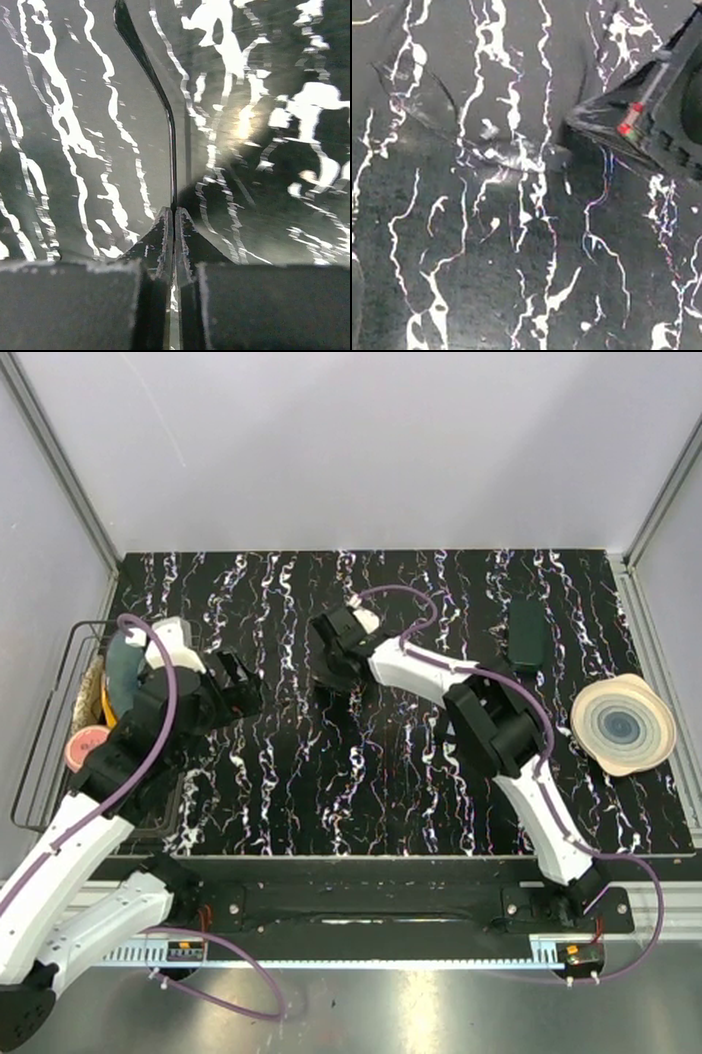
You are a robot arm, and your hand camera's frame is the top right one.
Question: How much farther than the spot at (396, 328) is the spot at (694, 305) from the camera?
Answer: 6.7cm

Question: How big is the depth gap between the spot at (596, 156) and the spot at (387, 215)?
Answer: 6.0cm

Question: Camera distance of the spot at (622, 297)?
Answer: 41.7cm

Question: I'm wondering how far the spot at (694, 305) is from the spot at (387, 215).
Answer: 22.4cm

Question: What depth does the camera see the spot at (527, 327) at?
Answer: 39.0cm

